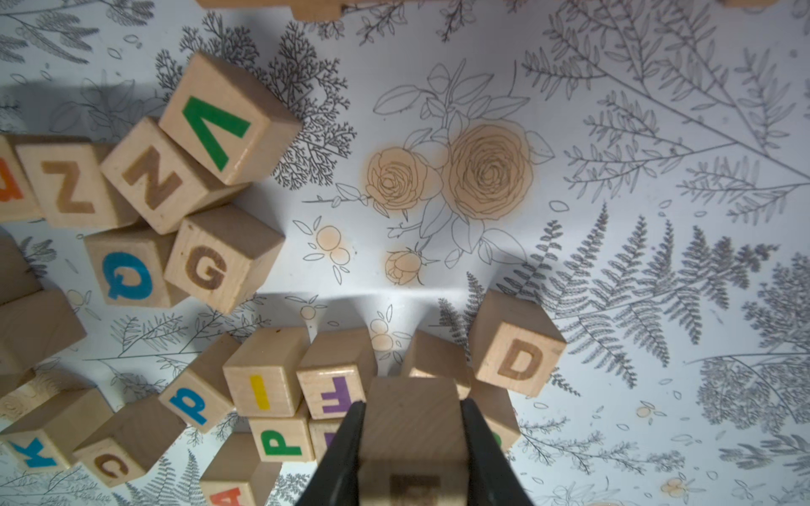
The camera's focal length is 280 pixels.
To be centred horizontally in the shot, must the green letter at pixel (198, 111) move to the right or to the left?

right

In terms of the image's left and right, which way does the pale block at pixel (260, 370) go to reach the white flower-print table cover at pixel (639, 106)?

right

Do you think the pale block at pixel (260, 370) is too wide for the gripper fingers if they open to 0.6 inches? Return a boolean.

true

